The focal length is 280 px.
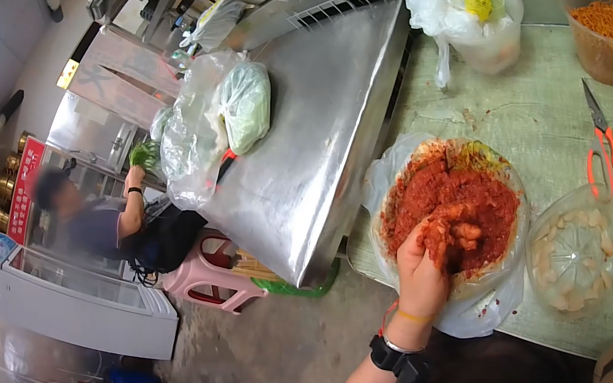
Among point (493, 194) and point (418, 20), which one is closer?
point (493, 194)

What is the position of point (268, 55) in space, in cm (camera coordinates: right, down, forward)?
(-11.8, -41.2, 77.3)

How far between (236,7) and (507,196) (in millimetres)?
867

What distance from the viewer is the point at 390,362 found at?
0.285 meters

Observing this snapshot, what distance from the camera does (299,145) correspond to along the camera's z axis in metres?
0.511

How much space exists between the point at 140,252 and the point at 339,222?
3.413ft

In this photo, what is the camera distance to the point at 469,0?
0.288 m

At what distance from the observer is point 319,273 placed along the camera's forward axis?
0.421m

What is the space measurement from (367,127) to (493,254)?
28.0cm

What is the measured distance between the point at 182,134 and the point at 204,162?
106mm

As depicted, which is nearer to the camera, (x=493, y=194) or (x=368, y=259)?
(x=493, y=194)

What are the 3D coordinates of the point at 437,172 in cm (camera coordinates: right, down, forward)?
(18.4, -2.5, 36.1)

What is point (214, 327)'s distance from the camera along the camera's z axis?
5.525 ft

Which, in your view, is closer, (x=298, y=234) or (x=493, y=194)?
(x=493, y=194)

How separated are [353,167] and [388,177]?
0.204 feet

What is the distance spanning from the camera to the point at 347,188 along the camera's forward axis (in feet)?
1.444

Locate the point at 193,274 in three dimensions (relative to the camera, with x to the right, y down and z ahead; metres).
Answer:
(-0.535, 0.395, 1.199)

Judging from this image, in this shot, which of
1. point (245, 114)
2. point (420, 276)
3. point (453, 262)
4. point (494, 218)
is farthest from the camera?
point (245, 114)

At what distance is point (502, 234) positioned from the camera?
285mm

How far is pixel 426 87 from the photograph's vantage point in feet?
1.593

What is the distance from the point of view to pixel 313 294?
1167mm

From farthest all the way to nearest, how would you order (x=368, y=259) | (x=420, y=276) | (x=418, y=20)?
(x=368, y=259)
(x=418, y=20)
(x=420, y=276)

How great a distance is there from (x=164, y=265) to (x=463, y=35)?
1298mm
